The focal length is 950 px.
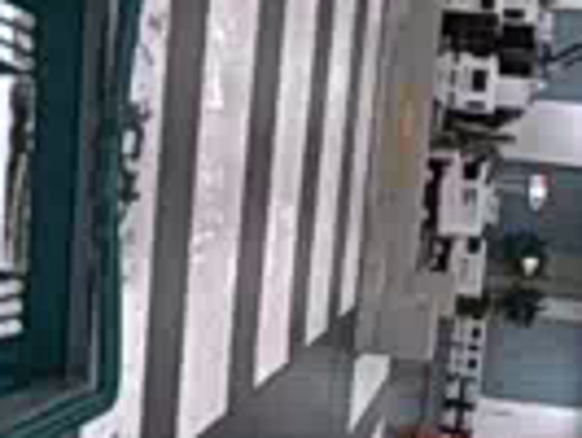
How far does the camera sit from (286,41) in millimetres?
4073

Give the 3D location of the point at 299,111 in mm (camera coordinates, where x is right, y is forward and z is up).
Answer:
(52, 4426, 493)

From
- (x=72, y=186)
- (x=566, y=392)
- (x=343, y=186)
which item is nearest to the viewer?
(x=72, y=186)

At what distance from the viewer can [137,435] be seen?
2.937 metres

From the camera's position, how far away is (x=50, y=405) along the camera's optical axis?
1.299ft

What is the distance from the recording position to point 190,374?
335.0 cm

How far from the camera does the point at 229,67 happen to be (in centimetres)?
340.2

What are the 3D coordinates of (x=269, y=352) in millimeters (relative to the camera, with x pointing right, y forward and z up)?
(-90, 4375, -615)

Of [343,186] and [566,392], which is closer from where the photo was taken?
[343,186]

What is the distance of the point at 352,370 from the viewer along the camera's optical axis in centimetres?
679.2

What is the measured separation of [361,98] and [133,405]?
10.920 feet

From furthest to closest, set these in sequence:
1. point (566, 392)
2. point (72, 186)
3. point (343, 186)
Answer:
point (566, 392), point (343, 186), point (72, 186)

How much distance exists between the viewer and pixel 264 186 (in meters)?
4.021

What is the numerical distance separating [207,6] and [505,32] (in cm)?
697.6

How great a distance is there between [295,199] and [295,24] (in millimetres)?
836

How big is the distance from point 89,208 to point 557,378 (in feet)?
49.220

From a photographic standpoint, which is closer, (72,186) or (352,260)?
(72,186)

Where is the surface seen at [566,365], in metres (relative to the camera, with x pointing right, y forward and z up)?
(4.346, 14.518, -2.306)

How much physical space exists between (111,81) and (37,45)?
39 millimetres

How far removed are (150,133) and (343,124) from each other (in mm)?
2737

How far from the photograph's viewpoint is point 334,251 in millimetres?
5598

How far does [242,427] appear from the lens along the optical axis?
4.112 m
